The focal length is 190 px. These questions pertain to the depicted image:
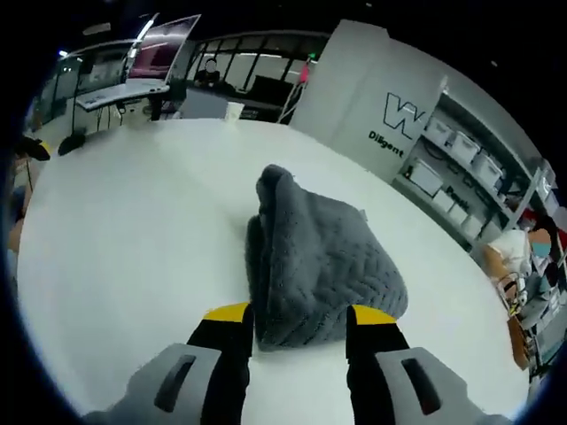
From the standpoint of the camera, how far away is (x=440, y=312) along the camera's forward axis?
0.250 meters

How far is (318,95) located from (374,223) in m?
2.496

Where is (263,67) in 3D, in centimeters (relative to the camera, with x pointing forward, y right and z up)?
(305.2, -64.8, 334.8)

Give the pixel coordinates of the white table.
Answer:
[123, 231]

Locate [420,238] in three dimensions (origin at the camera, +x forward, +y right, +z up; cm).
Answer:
(47.8, 39.0, -5.6)

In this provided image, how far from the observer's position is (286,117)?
2.470 meters

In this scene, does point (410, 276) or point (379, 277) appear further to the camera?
point (410, 276)

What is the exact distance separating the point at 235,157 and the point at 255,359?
0.411 meters

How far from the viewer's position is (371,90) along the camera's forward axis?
1.900 metres

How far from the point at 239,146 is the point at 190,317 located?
461 millimetres

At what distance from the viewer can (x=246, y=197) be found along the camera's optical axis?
0.308 meters

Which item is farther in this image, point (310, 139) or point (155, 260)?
point (310, 139)

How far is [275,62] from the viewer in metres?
2.878

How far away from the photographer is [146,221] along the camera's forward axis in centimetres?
18.5

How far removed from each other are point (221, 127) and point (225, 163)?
12.20 inches

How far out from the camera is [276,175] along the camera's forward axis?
192 mm

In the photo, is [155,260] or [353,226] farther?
[353,226]

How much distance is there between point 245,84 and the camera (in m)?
3.435
